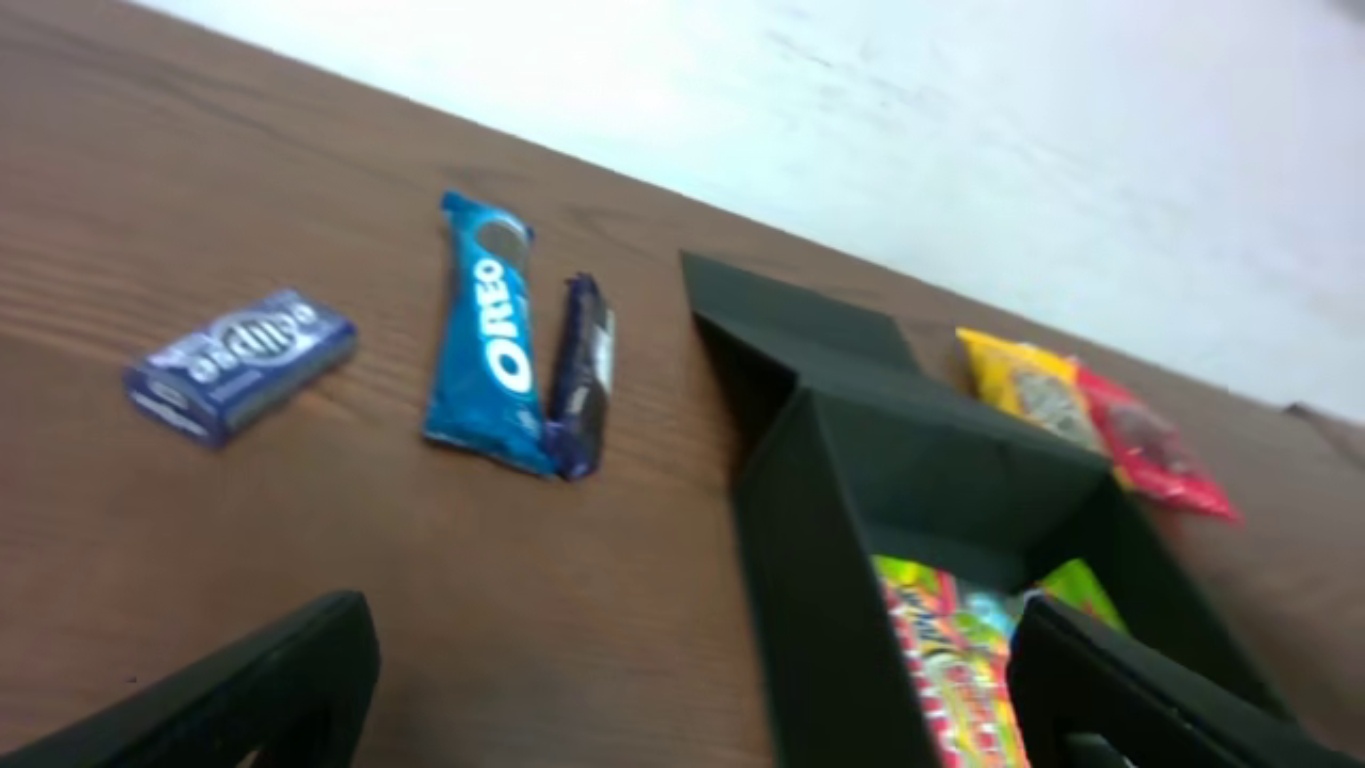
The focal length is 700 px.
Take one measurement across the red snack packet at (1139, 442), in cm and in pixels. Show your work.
Actual span ≈ 15.7 cm
Opposite edges: (1081, 367), (1192, 511)
Apparent span = √((1192 − 1081)² + (511 − 367)²) = 182 px
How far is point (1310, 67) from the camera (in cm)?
65.9
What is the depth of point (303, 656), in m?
0.079
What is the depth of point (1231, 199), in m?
0.737
